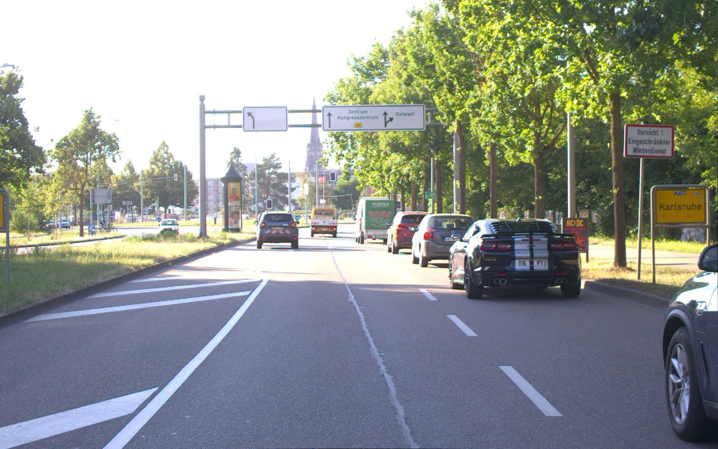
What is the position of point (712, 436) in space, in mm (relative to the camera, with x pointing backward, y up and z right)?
(-7763, -1301, 2159)

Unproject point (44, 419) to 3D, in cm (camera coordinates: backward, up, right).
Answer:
(-934, -144, -228)

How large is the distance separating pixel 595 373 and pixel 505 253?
8.47 meters

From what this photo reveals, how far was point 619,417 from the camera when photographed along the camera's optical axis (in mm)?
9473

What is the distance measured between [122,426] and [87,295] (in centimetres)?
1249

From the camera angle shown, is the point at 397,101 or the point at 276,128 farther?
the point at 397,101

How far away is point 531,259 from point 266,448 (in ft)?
39.7

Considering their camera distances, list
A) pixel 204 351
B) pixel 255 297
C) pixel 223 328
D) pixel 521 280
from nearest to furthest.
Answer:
pixel 204 351 < pixel 223 328 < pixel 521 280 < pixel 255 297

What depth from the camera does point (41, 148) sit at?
7641 cm

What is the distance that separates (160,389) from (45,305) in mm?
7898

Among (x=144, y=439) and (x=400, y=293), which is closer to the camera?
(x=144, y=439)

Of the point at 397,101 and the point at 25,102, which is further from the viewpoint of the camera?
the point at 25,102

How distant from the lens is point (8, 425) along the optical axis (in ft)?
29.7

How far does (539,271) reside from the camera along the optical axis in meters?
20.0

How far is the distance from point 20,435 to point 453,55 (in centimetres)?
3729

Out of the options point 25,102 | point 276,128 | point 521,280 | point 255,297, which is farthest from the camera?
point 25,102

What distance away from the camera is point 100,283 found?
2315 cm

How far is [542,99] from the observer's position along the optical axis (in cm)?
3689

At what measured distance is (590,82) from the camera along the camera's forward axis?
28205 millimetres

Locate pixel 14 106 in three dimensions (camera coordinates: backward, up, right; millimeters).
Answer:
(-75965, 6697, -20266)

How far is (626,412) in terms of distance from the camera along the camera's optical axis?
9.78 meters

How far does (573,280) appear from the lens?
20191mm

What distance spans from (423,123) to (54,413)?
53198mm
